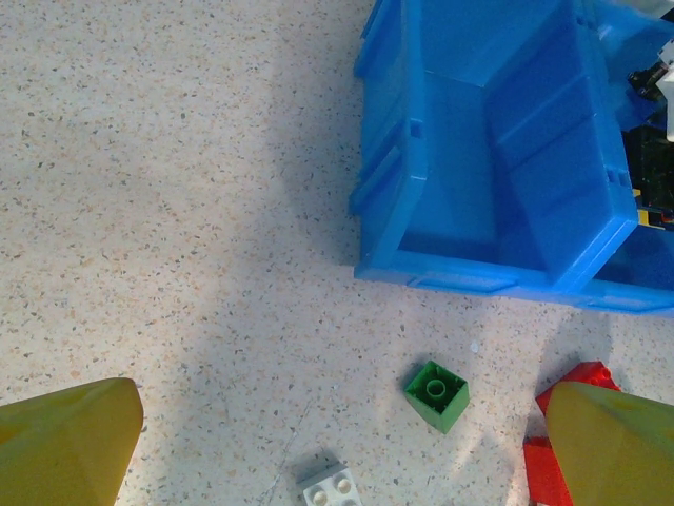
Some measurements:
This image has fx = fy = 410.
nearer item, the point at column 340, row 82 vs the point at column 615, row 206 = The point at column 615, row 206
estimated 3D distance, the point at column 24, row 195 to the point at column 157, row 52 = 6 inches
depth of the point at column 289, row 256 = 12 inches
